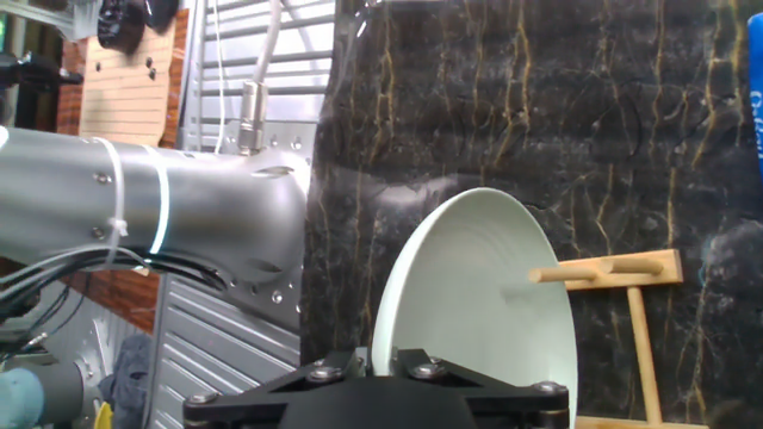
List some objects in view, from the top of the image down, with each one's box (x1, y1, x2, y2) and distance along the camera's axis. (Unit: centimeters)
brown pegboard: [79, 23, 175, 147]; 115.7 cm
wooden dish rack: [528, 249, 707, 429]; 36.8 cm
dark gray cloth: [99, 334, 151, 429]; 99.8 cm

